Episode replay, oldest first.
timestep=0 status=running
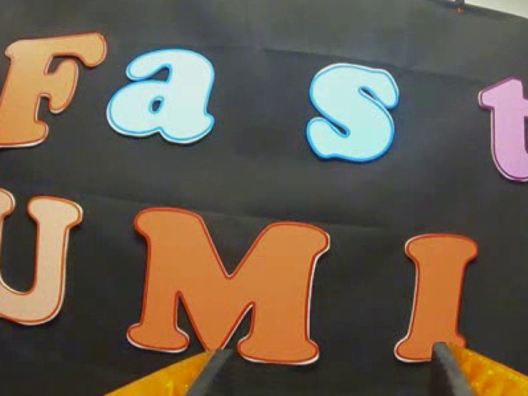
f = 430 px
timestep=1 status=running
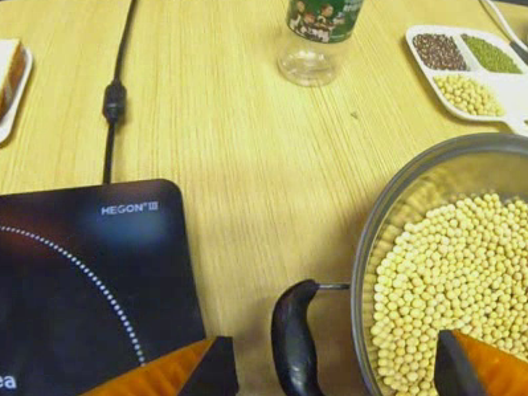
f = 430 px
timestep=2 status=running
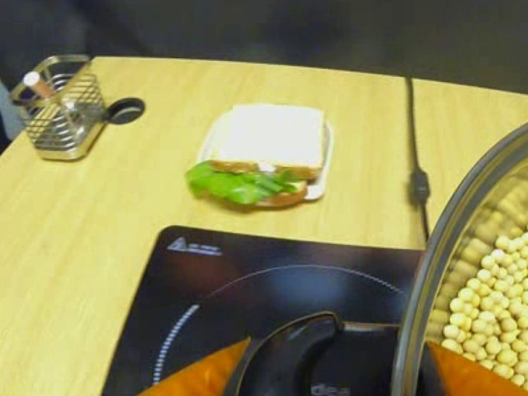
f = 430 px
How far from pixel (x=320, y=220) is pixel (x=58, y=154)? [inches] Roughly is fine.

Estimated: 13 inches.

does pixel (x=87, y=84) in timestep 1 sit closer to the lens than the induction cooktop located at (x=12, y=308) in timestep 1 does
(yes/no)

No

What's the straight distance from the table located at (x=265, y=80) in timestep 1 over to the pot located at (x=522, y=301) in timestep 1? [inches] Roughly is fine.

Estimated: 13 inches.

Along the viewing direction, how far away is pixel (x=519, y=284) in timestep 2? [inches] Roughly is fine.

Roughly 7 inches from the viewpoint.

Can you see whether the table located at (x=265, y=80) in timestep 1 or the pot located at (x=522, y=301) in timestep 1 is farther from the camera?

The table sits farther back.

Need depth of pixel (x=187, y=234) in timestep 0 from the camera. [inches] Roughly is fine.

Approximately 27 inches.

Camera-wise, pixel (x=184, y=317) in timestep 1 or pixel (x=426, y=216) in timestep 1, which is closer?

Pixel (x=184, y=317) in timestep 1 is closer.

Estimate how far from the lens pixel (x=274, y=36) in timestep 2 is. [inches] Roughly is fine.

I'd estimate 24 inches.

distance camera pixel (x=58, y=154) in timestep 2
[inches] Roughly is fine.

It's about 18 inches away.

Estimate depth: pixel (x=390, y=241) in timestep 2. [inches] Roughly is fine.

Its depth is about 15 inches.

